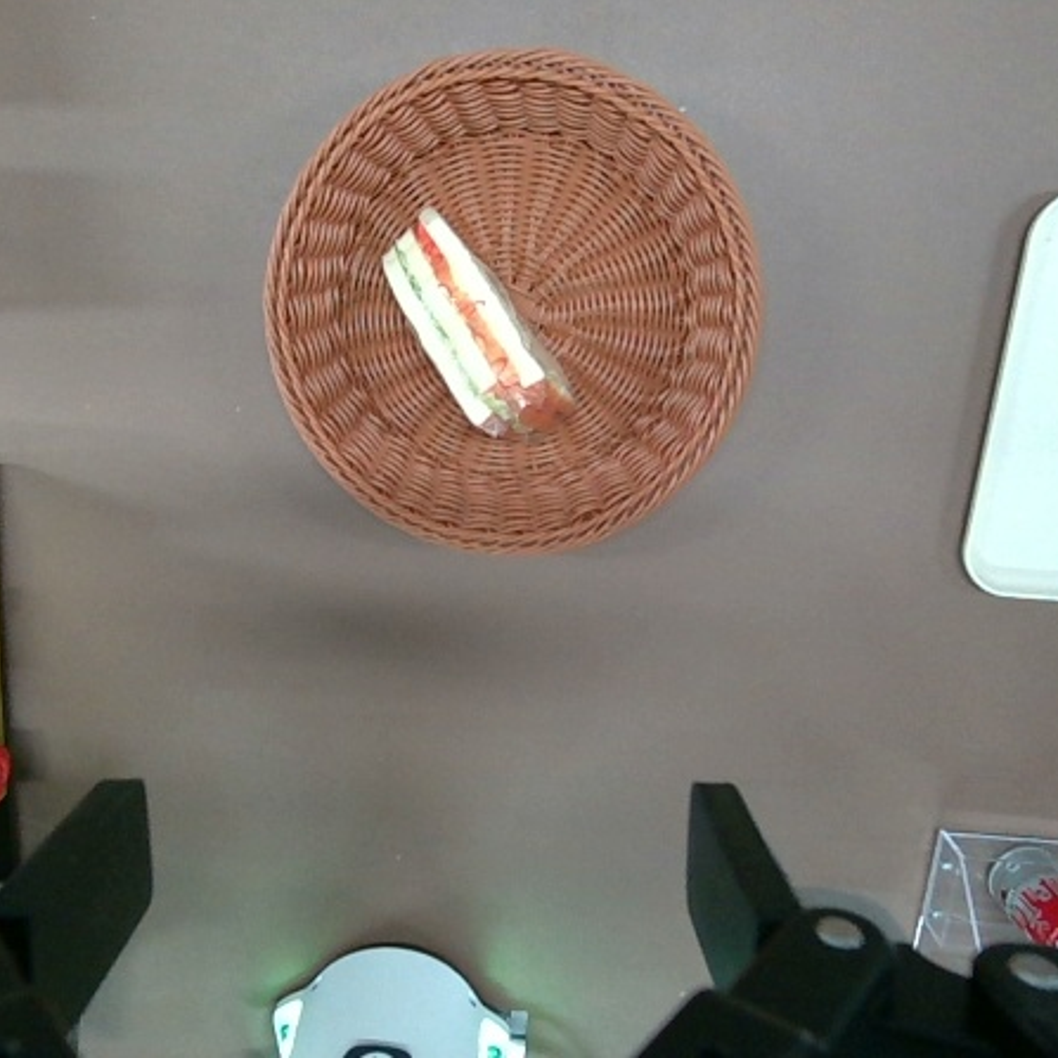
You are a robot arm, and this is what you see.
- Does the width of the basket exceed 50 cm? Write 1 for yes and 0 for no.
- 0
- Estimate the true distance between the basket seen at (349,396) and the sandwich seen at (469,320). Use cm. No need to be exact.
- roughly 13 cm
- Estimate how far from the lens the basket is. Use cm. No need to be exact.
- The basket sits about 59 cm away.
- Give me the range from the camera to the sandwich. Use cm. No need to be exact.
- The camera is 50 cm from the sandwich.
